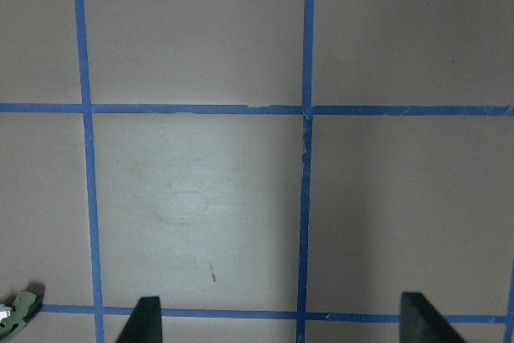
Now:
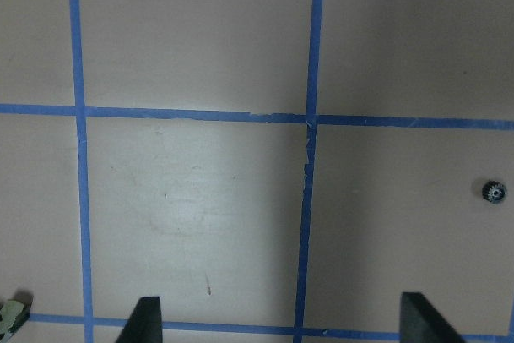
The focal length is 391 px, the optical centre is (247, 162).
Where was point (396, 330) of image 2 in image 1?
[397, 313]
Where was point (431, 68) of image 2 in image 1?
[421, 58]
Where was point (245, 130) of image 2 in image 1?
[244, 122]
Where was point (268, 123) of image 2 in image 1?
[266, 115]
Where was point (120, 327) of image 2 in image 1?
[127, 317]
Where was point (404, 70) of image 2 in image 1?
[395, 60]
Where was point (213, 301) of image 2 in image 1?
[217, 288]
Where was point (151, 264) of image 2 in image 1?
[157, 253]
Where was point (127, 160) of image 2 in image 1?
[133, 153]
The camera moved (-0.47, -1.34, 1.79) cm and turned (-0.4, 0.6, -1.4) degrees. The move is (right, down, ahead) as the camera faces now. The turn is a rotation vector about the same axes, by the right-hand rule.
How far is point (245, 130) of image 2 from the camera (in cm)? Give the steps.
Match in image 1: (244, 122)
Lens distortion: small
With the camera's turn undone = (244, 122) rotated by (0.4, -0.6, 1.4) degrees = (241, 119)
Disparity in y = 119 - 130 = -11 px
Pixels from centre = 119 - 162 = -43 px
Depth = (focal length · move down - pixels from centre · move ahead) / disparity = (391 · (-1.34) - (-43) · 1.79) / (-11) = (-523.94 - (-76.97)) / (-11) = -446.97 / (-11) = 40.6 cm
